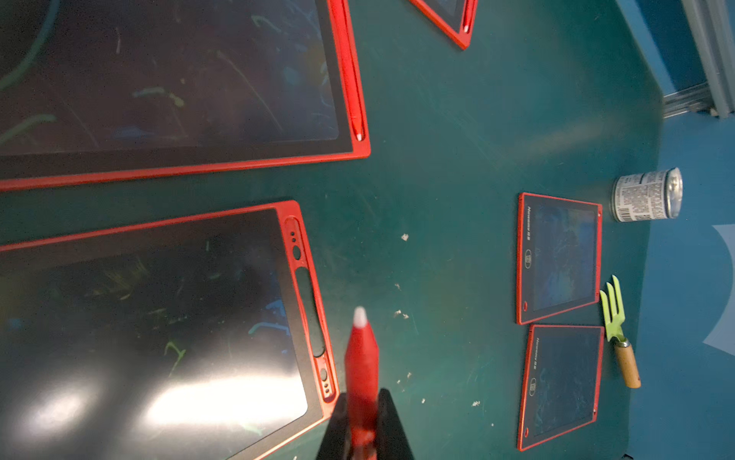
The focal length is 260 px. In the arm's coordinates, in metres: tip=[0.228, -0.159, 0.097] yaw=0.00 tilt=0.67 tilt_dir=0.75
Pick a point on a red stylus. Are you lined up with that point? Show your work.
Red stylus: pixel (361, 358)
Spot straight below the gripper: (298, 330)
Error right in the picture ≈ -0.008 m (measured in the arm's xy plane; from this camera angle, the point appears right of the landing spot)
Error up in the picture ≈ 0.020 m (measured in the arm's xy plane; from this camera angle, the point appears below the landing spot)
Picture right, in the arm's axes = (cos(yaw), sin(yaw)) = (cos(0.00), sin(0.00)) = (1.000, 0.000)
Picture up, in the arm's axes = (-sin(yaw), cos(yaw)) = (0.000, 1.000)
Move = error right × picture right + error up × picture up = -0.008 × (1.000, 0.000) + 0.020 × (0.000, 1.000) = (-0.008, 0.020) m
Target = tip + move = (0.228, -0.159) + (-0.008, 0.020) = (0.220, -0.139) m
Distance to move = √((-0.008)² + 0.020²) = 0.022 m
Lined up (within 0.02 m)? 0.022 ≥ 0.02, so no
